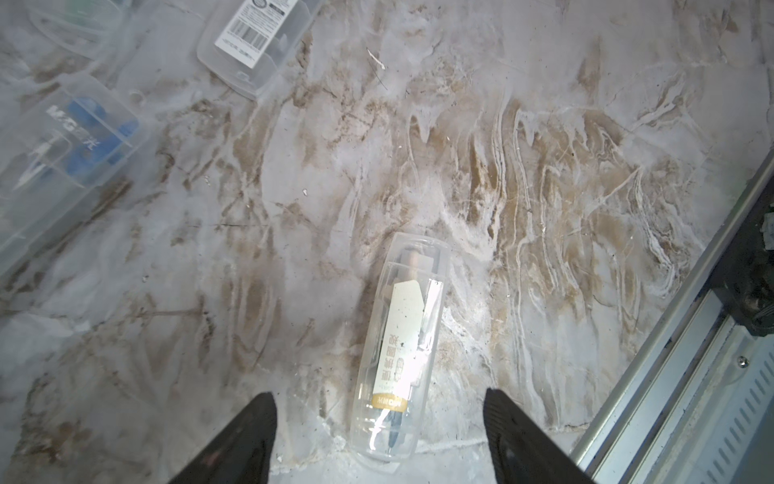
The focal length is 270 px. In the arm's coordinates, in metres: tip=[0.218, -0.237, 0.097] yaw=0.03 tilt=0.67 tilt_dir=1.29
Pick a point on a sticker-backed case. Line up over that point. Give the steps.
Sticker-backed case: at (255, 37)
Spot straight below the gripper: (352, 357)
Error right in the picture ≈ -0.066 m
Error up in the picture ≈ 0.182 m
Picture right, in the arm's axes = (cos(yaw), sin(yaw)) = (cos(0.03), sin(0.03)) = (1.000, 0.030)
Picture up, in the arm's axes = (-sin(yaw), cos(yaw)) = (-0.030, 1.000)
Move = error right × picture right + error up × picture up = -0.066 × (1.000, 0.030) + 0.182 × (-0.030, 1.000) = (-0.071, 0.180) m
New position = tip + move = (0.218, -0.237) + (-0.071, 0.180) = (0.147, -0.057) m
Length of the move = √((-0.071)² + 0.180²) = 0.193 m
Lined up before moving (within 0.02 m)? 0.193 ≥ 0.02, so no
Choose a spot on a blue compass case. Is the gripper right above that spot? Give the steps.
Blue compass case: at (63, 167)
Spot straight below the gripper: (352, 357)
Error right in the picture ≈ -0.157 m
Error up in the picture ≈ 0.100 m
Picture right, in the arm's axes = (cos(yaw), sin(yaw)) = (cos(0.03), sin(0.03)) = (1.000, 0.030)
Picture up, in the arm's axes = (-sin(yaw), cos(yaw)) = (-0.030, 1.000)
Move = error right × picture right + error up × picture up = -0.157 × (1.000, 0.030) + 0.100 × (-0.030, 1.000) = (-0.160, 0.095) m
New position = tip + move = (0.218, -0.237) + (-0.160, 0.095) = (0.058, -0.142) m
Length of the move = √((-0.160)² + 0.095²) = 0.186 m
Lined up (within 0.02 m)? 0.186 ≥ 0.02, so no
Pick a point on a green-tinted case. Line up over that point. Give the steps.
Green-tinted case: at (75, 16)
Spot straight below the gripper: (352, 357)
Error right in the picture ≈ -0.157 m
Error up in the picture ≈ 0.178 m
Picture right, in the arm's axes = (cos(yaw), sin(yaw)) = (cos(0.03), sin(0.03)) = (1.000, 0.030)
Picture up, in the arm's axes = (-sin(yaw), cos(yaw)) = (-0.030, 1.000)
Move = error right × picture right + error up × picture up = -0.157 × (1.000, 0.030) + 0.178 × (-0.030, 1.000) = (-0.162, 0.173) m
New position = tip + move = (0.218, -0.237) + (-0.162, 0.173) = (0.056, -0.064) m
Length of the move = √((-0.162)² + 0.173²) = 0.237 m
Lined up before moving (within 0.02 m)? 0.237 ≥ 0.02, so no
